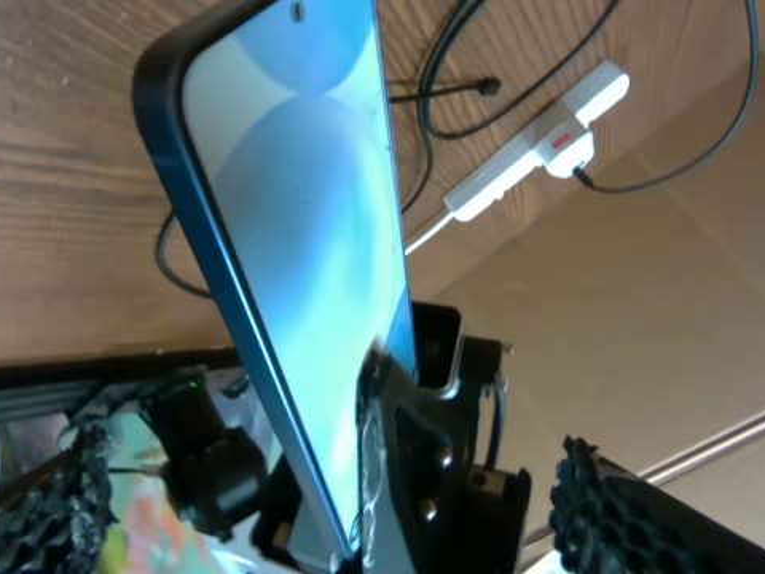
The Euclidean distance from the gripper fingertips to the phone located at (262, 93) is 0.067 m.
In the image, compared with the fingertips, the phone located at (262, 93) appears higher.
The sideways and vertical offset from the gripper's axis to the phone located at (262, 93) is 0.011 m left and 0.064 m up.
